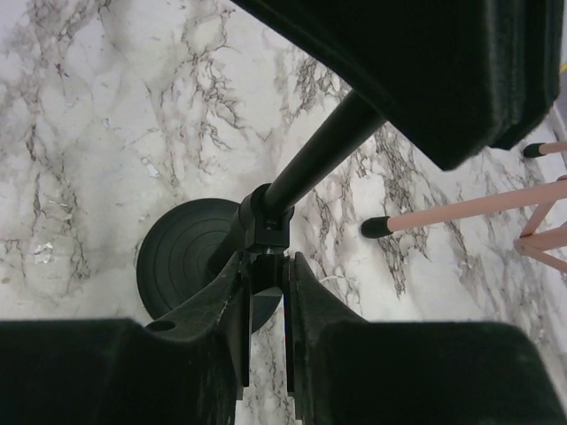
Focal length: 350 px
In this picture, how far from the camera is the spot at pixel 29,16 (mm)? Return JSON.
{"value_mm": 287}
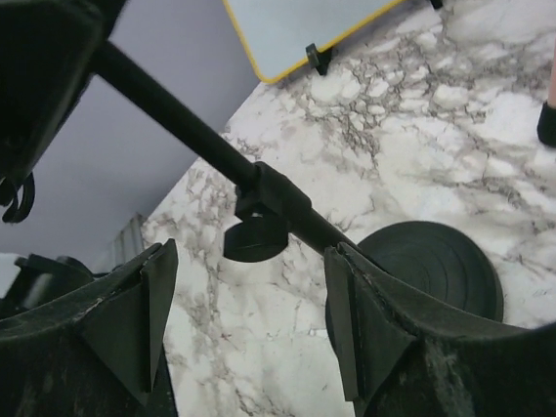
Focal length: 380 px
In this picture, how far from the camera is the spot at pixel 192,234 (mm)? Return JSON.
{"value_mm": 511}
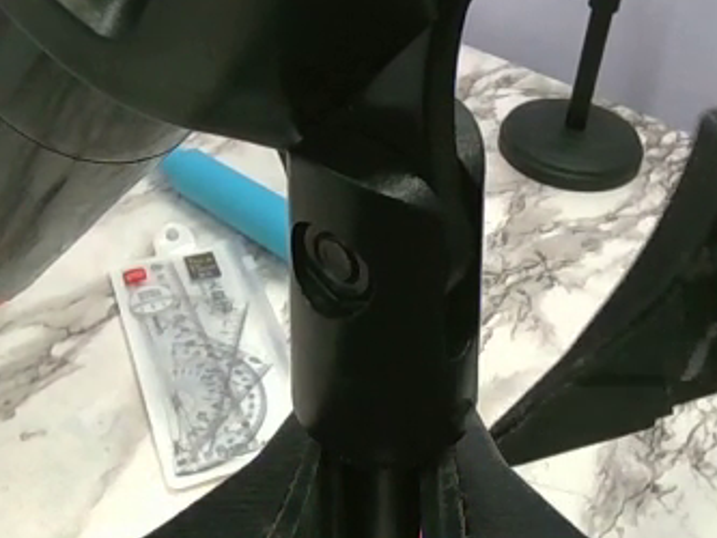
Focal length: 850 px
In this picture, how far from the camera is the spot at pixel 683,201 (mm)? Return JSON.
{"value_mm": 205}
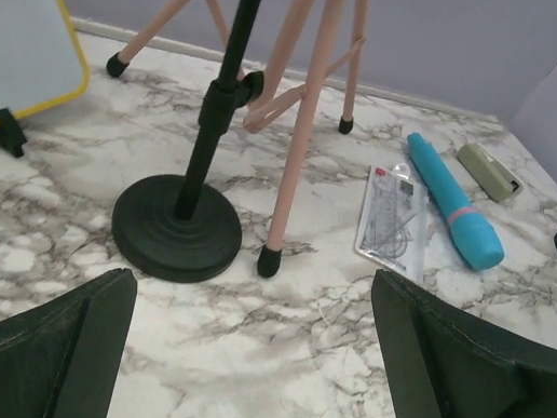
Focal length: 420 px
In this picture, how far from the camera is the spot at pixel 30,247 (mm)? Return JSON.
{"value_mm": 309}
